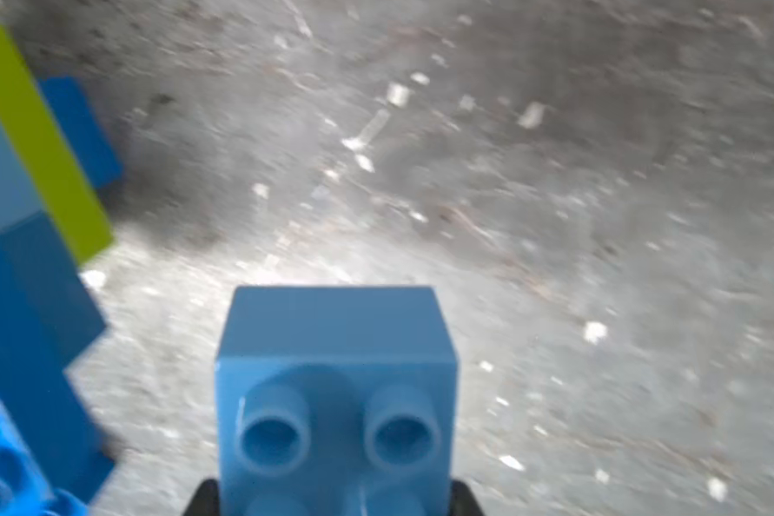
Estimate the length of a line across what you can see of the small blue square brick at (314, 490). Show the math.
Actual size: about 3.1 cm
Edge pixels: (221, 490), (448, 490)
Size in pixels = 448 - 221 = 227 px
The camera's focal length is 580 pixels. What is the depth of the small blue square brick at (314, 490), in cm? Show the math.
Depth = focal length * actual size / size in pixels = 580 * 3.1 / 227 = 7.9 cm
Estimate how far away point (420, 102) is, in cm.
16.4
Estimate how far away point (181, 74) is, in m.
0.172
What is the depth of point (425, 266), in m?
0.174
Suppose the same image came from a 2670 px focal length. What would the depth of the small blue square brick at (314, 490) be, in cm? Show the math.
Depth = focal length * actual size / size in pixels = 2670 * 3.1 / 227 = 36.5 cm
